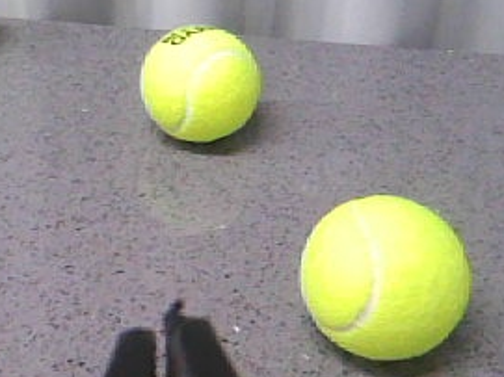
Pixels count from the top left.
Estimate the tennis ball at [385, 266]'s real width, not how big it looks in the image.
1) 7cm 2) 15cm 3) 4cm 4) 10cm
1
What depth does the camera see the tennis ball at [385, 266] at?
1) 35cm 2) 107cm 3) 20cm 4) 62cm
1
